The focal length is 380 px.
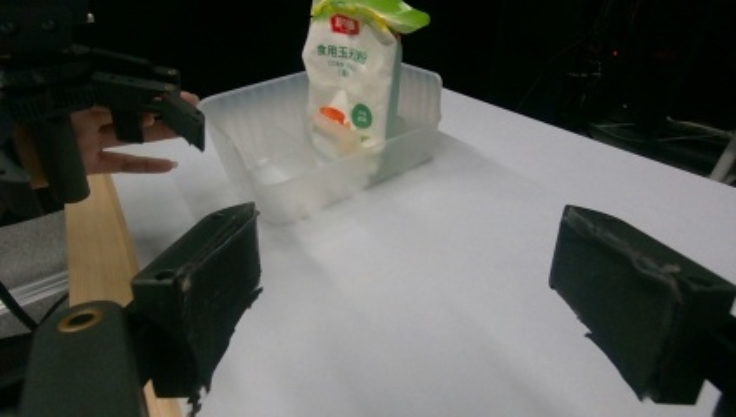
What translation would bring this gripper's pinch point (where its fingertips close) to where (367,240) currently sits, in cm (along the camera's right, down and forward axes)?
(-0.8, 2.0, 22.4)

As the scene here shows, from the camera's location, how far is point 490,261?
308 millimetres

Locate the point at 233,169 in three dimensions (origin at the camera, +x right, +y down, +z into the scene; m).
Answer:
(-0.130, -0.039, 0.368)

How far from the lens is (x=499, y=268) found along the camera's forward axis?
0.301 metres

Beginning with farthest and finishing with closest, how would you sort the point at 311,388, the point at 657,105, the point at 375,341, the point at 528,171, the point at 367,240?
the point at 657,105, the point at 528,171, the point at 367,240, the point at 375,341, the point at 311,388

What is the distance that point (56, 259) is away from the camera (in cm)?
124.6

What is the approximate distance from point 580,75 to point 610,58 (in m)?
0.245

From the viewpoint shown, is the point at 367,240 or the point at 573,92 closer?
the point at 367,240

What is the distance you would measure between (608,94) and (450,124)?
176.0 cm

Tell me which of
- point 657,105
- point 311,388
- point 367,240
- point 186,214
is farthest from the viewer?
point 657,105

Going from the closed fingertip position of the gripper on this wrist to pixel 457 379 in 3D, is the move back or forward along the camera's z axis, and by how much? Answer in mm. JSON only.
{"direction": "forward", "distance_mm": 118}

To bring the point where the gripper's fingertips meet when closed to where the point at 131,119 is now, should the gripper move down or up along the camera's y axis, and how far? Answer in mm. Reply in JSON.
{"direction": "up", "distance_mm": 70}

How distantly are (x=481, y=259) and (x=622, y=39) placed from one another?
77.03 inches

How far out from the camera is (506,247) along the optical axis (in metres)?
0.320

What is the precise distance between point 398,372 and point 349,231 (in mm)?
143

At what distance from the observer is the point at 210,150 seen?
1.617 ft

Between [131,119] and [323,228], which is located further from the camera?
[323,228]

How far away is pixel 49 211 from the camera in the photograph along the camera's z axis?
126.4 centimetres

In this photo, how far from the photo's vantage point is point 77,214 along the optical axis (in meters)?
0.421

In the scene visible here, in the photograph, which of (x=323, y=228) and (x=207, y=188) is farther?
(x=207, y=188)

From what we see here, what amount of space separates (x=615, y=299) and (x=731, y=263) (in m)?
0.316

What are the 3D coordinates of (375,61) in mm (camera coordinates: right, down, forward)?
(9, -137, 349)

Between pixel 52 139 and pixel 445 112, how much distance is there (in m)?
0.455

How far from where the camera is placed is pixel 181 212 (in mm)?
385

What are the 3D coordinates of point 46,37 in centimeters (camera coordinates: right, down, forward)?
(-18.7, -10.0, 21.9)

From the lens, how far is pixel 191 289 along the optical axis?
0.067 metres

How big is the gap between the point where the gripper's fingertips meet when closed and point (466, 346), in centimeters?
16.8
